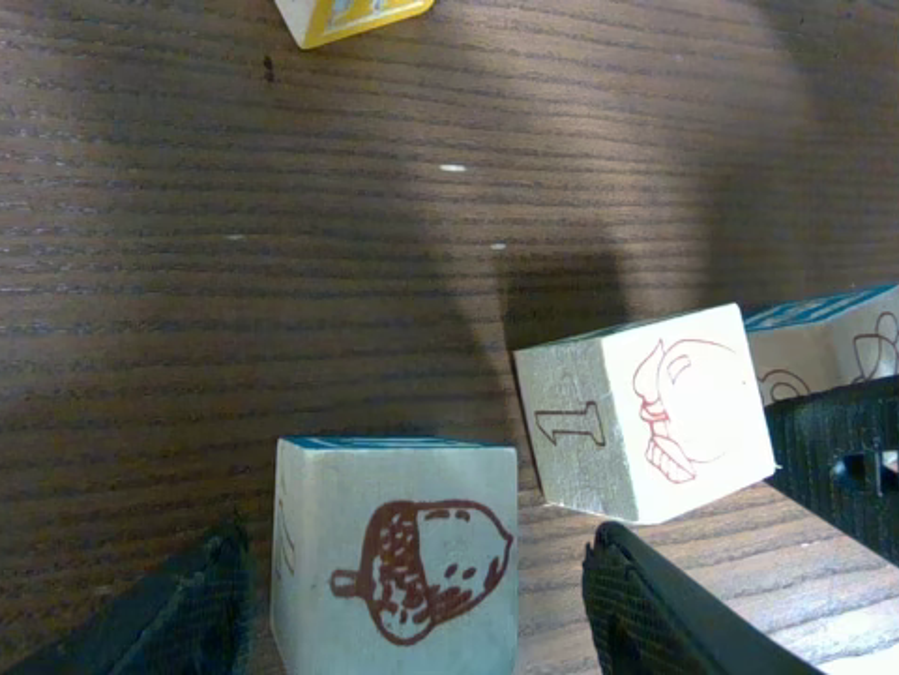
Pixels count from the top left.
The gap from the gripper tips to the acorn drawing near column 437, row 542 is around 0.019m.
